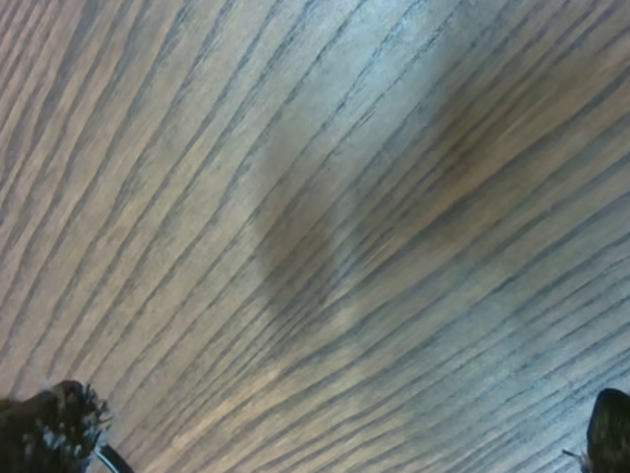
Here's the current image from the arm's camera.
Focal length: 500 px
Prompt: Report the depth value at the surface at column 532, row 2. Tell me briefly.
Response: The surface at column 532, row 2 sits 119 millimeters from the camera.

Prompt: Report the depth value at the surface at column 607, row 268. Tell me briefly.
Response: The surface at column 607, row 268 sits 135 millimeters from the camera.

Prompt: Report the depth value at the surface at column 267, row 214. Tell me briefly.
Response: The surface at column 267, row 214 sits 161 millimeters from the camera.

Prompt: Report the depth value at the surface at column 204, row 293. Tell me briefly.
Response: The surface at column 204, row 293 sits 179 millimeters from the camera.

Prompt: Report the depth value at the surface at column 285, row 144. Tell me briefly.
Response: The surface at column 285, row 144 sits 151 millimeters from the camera.

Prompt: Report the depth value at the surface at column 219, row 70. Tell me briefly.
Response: The surface at column 219, row 70 sits 150 millimeters from the camera.

